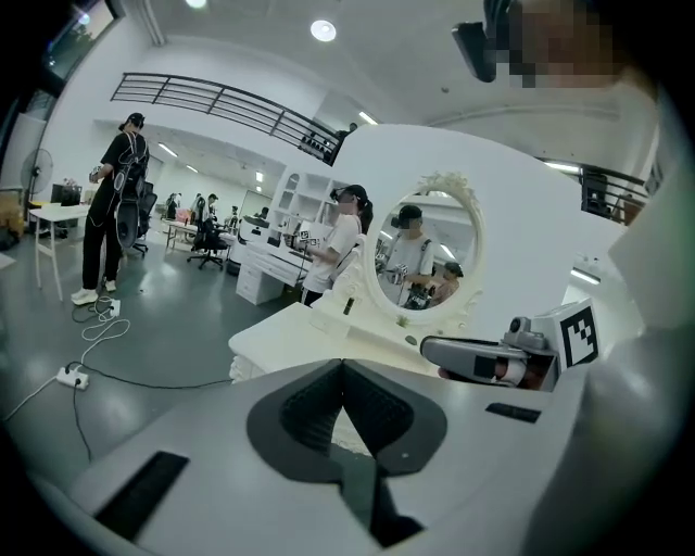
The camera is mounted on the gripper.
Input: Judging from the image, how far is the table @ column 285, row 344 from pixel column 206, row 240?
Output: 2.90 m
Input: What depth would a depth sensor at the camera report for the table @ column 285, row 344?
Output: 0.49 m
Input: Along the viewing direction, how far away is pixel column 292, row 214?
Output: 2.10 m
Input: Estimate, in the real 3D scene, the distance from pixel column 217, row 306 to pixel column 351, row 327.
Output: 1.76 m
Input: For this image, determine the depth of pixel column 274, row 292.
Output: 2.28 m
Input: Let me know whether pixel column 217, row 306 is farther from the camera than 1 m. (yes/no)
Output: Yes
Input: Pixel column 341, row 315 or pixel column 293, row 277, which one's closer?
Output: Pixel column 341, row 315
